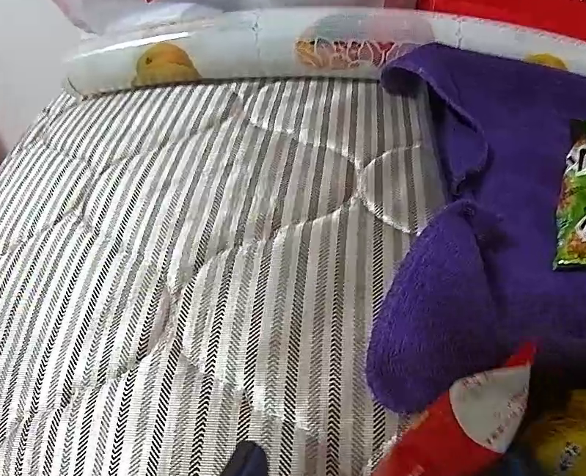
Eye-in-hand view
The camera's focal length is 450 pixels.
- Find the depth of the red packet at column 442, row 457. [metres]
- 0.094 metres
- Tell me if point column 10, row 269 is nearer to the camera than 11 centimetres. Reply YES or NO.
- NO
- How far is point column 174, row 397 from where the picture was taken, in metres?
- 0.155 metres
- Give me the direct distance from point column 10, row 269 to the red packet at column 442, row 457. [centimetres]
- 22.4 centimetres
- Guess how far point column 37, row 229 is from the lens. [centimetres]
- 22.5 centimetres
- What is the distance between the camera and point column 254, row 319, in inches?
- 6.9 inches
